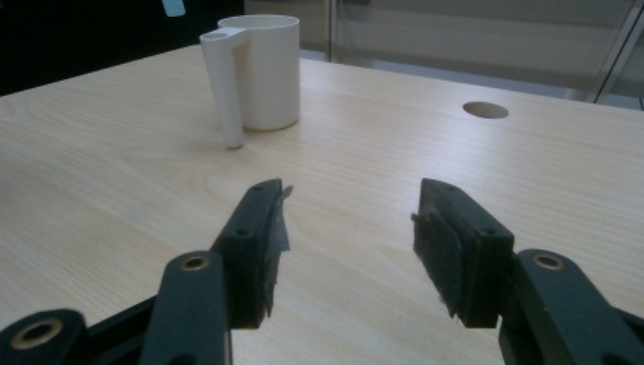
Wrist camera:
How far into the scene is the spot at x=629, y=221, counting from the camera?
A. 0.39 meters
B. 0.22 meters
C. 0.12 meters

B

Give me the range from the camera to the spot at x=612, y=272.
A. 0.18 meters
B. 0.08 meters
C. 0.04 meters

A

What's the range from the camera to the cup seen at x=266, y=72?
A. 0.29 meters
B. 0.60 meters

A

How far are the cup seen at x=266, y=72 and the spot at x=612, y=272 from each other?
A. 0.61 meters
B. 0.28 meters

B

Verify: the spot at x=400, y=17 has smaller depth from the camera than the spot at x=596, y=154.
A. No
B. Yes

A

